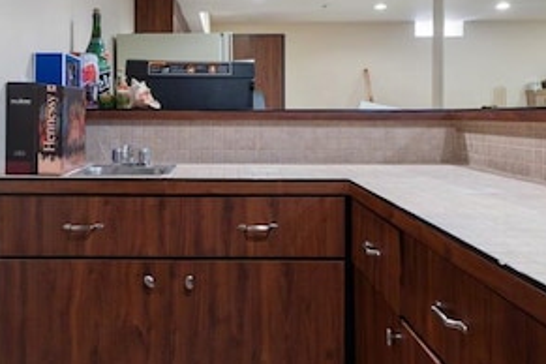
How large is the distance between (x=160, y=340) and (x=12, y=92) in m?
0.89

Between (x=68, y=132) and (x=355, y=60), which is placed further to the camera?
(x=355, y=60)

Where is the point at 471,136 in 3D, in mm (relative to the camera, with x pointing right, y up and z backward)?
(765, 191, -2250)

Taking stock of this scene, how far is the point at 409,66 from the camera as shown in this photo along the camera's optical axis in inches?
332

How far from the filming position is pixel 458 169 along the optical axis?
2.12m

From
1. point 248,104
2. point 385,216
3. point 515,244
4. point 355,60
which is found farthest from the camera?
point 355,60

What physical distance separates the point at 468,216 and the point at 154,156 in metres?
1.38

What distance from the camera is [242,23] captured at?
7.46 m

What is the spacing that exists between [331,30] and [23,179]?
715 cm

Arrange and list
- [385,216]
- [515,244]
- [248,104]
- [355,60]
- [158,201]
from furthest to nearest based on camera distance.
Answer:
[355,60] > [248,104] > [158,201] > [385,216] > [515,244]

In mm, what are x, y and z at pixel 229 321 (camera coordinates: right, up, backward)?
(-139, -419, -1769)

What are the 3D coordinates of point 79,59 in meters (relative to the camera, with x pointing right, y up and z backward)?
(-0.79, 0.51, -2.18)

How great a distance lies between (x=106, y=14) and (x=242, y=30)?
4.58m

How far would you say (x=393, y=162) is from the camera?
7.65 ft

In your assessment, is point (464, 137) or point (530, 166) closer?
point (530, 166)

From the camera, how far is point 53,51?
228cm

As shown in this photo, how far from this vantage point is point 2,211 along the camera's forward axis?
1.65 metres

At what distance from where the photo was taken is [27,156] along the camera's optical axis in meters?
1.68

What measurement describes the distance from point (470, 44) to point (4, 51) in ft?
26.3

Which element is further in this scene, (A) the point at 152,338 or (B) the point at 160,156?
(B) the point at 160,156

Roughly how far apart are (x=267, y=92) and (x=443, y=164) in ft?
18.3

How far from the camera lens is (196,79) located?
2.38 meters

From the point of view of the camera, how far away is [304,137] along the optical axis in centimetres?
228
